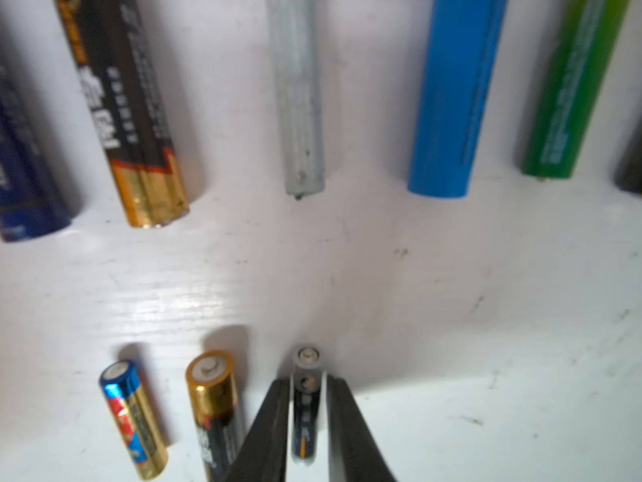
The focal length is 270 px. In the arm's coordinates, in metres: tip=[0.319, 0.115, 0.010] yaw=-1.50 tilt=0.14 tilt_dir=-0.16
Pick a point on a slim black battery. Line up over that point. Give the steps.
Slim black battery: pixel (306, 418)
Spot straight below the gripper: (305, 393)
Gap right in the picture ≈ 0.000 m
Gap up in the picture ≈ 0.000 m
Picture right, in the arm's axes = (cos(yaw), sin(yaw)) = (cos(-1.50), sin(-1.50)) = (0.071, -0.997)
Picture up, in the arm's axes = (-sin(yaw), cos(yaw)) = (0.997, 0.071)
Move = gap right × picture right + gap up × picture up = 0.000 × (0.071, -0.997) + 0.000 × (0.997, 0.071) = (0.000, 0.000) m
Target = tip + move = (0.319, 0.115) + (0.000, 0.000) = (0.319, 0.115) m
Distance to move = √(0.000² + 0.000²) = 0.000 m
Lined up before the move (within 0.02 m)? 0.000 < 0.02, so yes
